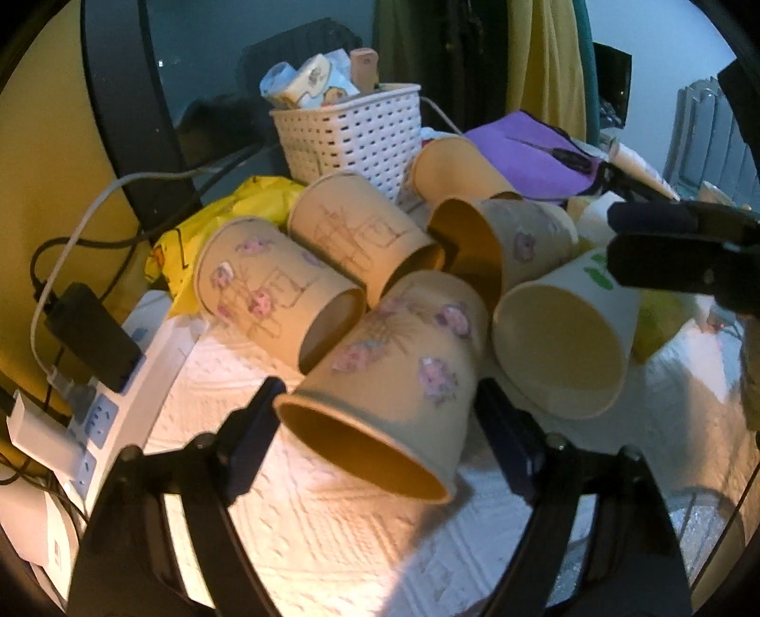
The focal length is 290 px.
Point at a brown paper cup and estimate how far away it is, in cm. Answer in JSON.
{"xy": [384, 407], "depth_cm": 7.4}
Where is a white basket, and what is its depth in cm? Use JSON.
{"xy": [368, 135], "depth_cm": 18.4}
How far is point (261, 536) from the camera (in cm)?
10.0
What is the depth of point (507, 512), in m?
0.099
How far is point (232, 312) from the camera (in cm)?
13.9
